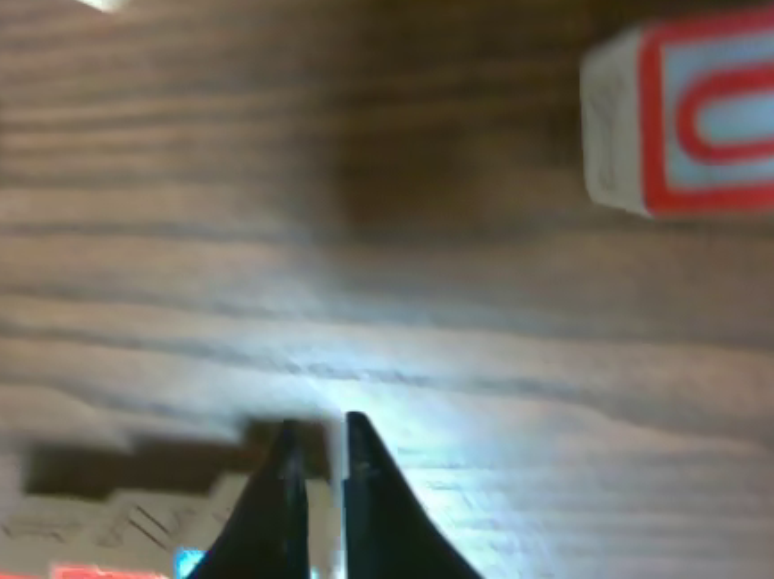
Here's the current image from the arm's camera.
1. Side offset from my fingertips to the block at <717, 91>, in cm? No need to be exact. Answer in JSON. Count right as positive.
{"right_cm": 6}
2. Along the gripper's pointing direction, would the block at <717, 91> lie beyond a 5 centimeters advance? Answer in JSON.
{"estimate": false}
